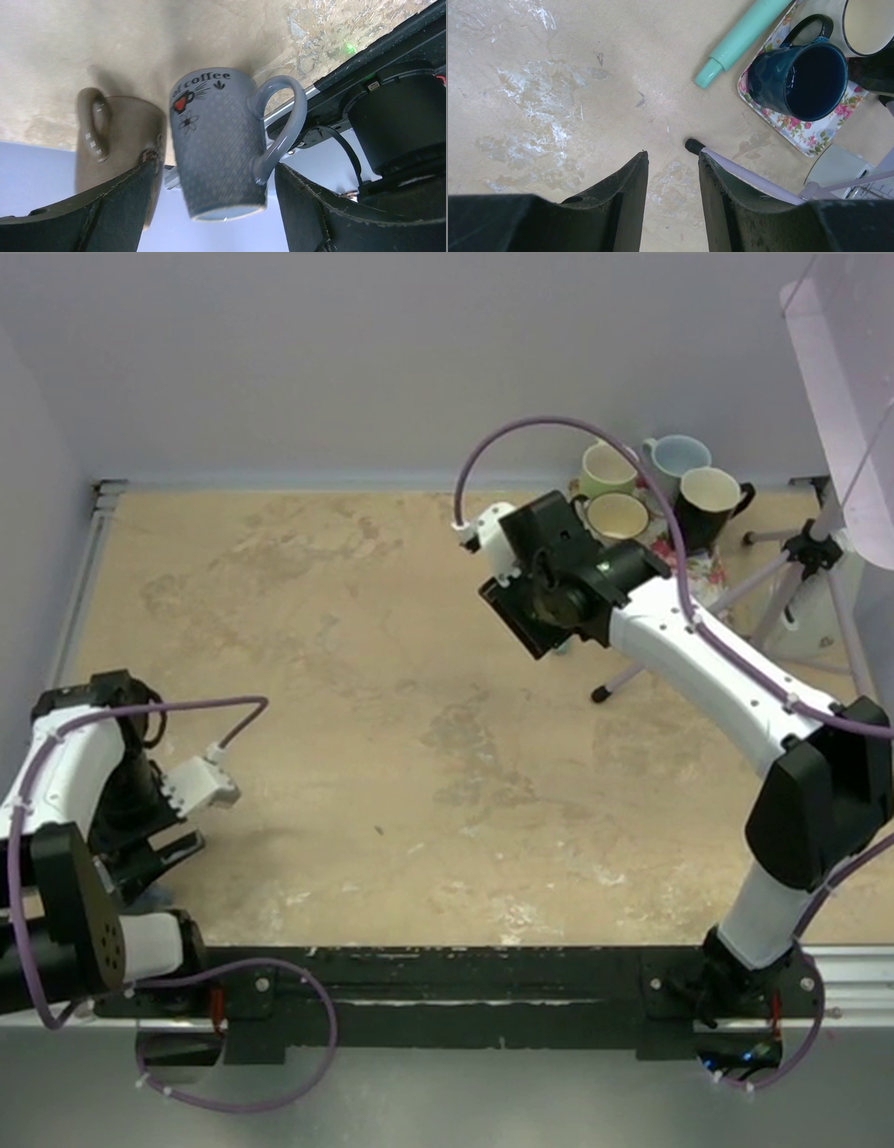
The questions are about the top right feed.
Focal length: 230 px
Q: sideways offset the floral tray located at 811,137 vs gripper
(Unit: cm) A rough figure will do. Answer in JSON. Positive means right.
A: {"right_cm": 24}
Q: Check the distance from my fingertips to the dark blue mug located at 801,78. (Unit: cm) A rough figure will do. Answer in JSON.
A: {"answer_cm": 27}
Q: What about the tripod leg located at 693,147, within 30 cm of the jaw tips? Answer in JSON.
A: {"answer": true}
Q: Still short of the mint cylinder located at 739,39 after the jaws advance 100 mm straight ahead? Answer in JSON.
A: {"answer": true}
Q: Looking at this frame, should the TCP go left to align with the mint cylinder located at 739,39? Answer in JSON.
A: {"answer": false}
